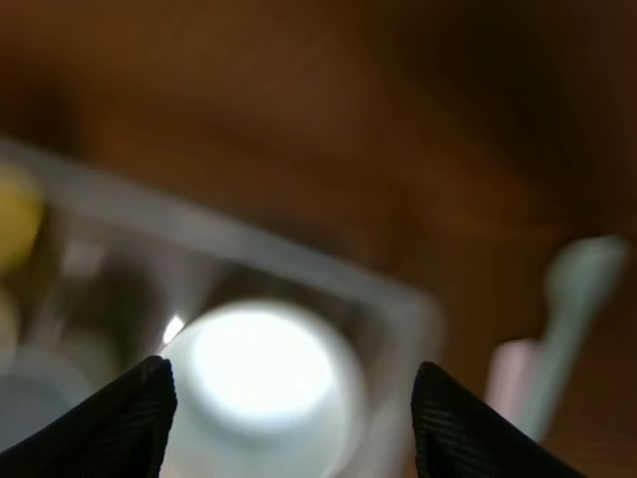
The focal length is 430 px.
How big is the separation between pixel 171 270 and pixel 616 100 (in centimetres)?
34.0

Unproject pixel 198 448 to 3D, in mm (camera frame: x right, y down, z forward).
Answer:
(-88, 153, 308)

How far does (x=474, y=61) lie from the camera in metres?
0.311

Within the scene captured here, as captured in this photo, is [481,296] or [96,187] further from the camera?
[481,296]

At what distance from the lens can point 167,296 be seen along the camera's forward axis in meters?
0.299

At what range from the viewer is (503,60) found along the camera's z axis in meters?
0.313

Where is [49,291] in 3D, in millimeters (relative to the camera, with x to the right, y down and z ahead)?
(-191, 37, 292)

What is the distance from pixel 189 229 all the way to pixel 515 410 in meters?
0.269

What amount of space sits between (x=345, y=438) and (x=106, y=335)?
0.621 feet

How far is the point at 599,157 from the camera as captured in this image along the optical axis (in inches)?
12.72

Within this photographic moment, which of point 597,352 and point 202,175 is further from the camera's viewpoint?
point 597,352

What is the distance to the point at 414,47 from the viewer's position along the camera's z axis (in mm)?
307

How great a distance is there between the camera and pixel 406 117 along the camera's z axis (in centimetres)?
30.9

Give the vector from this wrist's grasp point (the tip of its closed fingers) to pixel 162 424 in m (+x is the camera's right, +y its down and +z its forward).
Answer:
(-0.026, 0.005, -0.006)

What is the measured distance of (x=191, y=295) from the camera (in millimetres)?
300

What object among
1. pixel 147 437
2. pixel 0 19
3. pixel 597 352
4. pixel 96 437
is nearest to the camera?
pixel 96 437

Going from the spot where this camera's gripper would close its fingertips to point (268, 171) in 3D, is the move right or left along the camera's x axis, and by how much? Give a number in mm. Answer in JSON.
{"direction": "left", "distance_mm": 29}

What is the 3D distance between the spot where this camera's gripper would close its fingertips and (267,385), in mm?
230

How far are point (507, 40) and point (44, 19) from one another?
12.80 inches

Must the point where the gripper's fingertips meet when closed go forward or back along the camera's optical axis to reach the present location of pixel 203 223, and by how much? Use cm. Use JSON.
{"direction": "forward", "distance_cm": 20.5}

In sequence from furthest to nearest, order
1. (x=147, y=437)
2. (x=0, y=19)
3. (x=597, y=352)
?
(x=597, y=352), (x=0, y=19), (x=147, y=437)

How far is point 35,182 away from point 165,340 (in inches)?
5.67

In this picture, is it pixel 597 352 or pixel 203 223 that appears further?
pixel 597 352

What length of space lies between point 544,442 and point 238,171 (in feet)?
0.991

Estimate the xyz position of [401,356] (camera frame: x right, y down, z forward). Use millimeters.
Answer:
(60, 86, 319)

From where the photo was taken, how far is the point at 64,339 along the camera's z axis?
0.966 ft

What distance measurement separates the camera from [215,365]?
1.003 feet
